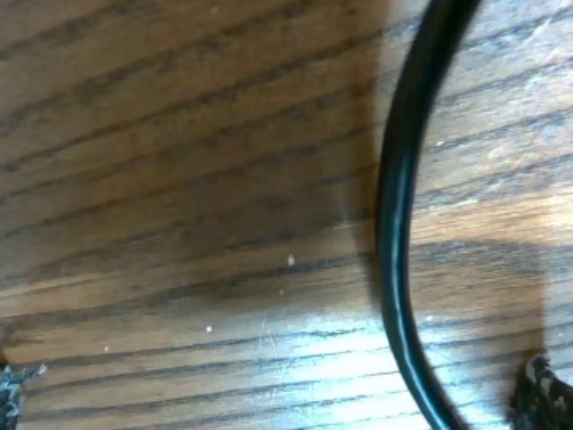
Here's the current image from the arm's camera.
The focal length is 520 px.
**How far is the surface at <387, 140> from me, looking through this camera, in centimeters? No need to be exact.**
8

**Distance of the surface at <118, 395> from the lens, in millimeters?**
96

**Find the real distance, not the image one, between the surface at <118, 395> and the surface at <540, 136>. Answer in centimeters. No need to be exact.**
8

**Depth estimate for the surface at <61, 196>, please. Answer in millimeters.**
79

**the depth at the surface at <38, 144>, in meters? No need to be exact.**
0.07

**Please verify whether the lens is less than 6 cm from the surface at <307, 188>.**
nope

